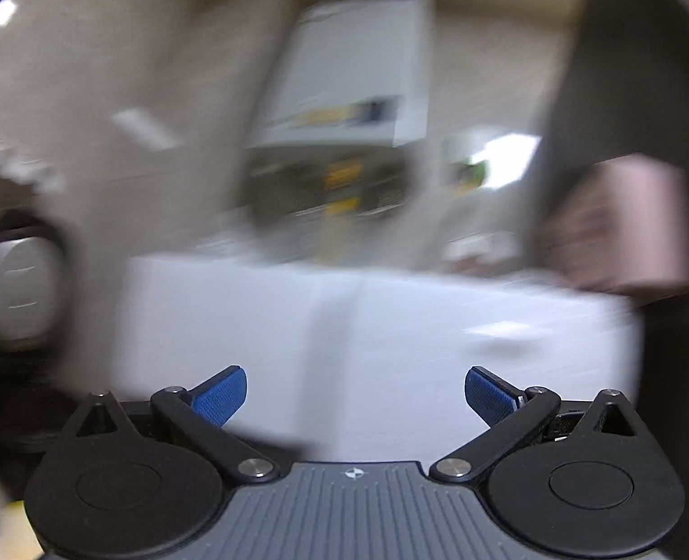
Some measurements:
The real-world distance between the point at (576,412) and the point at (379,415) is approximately 8 in.
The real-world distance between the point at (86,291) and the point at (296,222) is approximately 20 in.
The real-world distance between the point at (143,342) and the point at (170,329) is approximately 2 in.
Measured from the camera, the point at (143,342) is 13 in away.
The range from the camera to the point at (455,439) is 9 in.
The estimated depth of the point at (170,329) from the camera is 13 in.
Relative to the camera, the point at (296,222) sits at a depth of 29 in.
